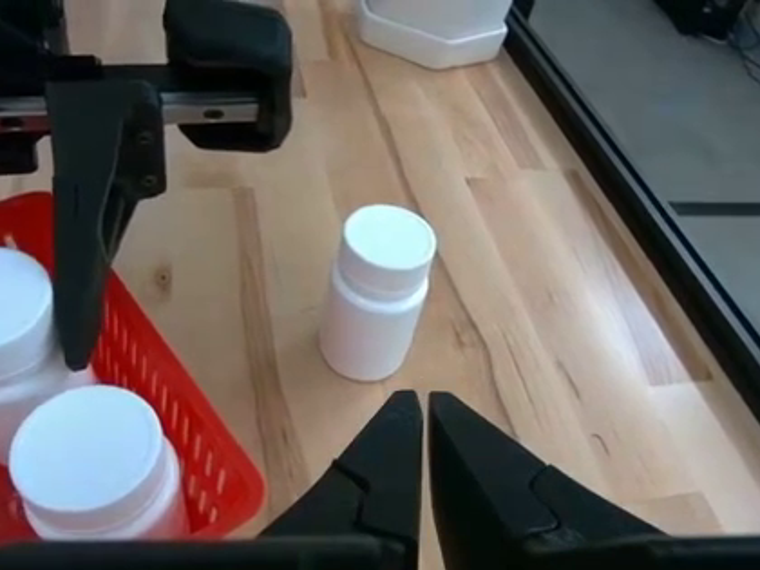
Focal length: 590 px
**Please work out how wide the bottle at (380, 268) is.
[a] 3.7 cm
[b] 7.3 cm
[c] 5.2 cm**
[a] 3.7 cm

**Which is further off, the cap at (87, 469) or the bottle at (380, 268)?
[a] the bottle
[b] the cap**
[a] the bottle

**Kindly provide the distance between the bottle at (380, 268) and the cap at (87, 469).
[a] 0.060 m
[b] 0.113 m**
[b] 0.113 m

